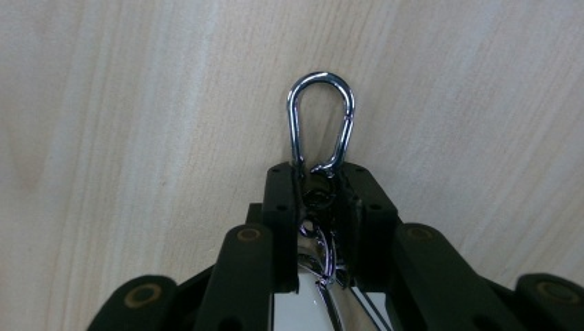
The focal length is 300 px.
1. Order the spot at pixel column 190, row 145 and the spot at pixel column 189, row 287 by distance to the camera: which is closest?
the spot at pixel column 189, row 287
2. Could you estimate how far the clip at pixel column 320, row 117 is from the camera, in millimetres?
approximately 94 mm
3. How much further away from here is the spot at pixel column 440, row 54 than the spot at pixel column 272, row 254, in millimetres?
approximately 33 mm
